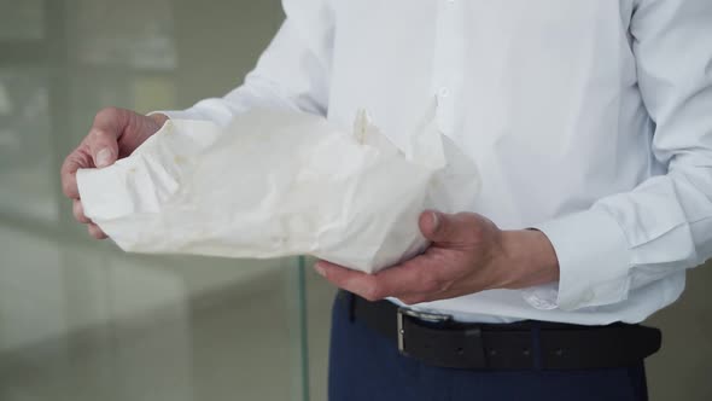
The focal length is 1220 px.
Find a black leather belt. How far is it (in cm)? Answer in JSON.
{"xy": [503, 340], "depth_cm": 110.2}
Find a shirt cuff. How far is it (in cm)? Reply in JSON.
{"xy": [584, 262], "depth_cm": 100.7}
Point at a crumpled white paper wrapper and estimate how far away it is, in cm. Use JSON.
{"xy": [280, 190], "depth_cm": 87.6}
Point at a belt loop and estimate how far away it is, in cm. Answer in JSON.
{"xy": [536, 346], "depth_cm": 109.4}
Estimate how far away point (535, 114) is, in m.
1.098
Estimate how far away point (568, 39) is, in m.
1.090
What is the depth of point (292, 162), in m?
0.883
